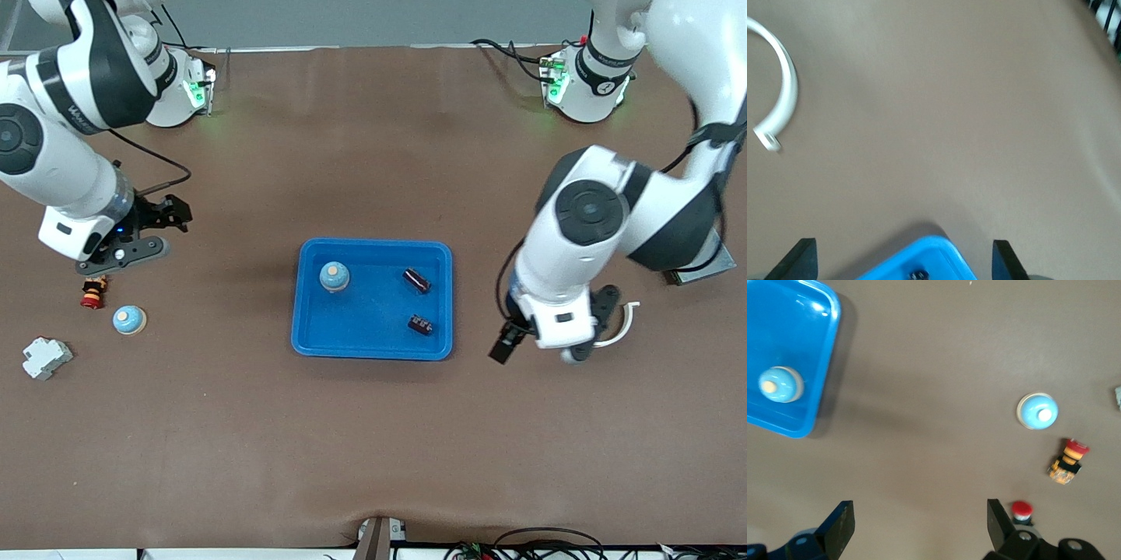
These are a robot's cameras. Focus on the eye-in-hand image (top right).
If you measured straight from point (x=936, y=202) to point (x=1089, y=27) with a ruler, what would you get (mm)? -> around 321 millimeters
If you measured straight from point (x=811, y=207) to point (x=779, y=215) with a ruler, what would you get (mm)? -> around 44 millimeters
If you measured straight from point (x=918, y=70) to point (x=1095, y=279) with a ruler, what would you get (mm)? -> around 395 millimeters
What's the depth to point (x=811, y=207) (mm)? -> around 394 millimeters
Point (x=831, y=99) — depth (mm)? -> around 388 millimeters
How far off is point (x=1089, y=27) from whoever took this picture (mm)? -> around 419 millimeters
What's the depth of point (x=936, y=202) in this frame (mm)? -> around 411 millimeters
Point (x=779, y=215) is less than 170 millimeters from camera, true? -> nope
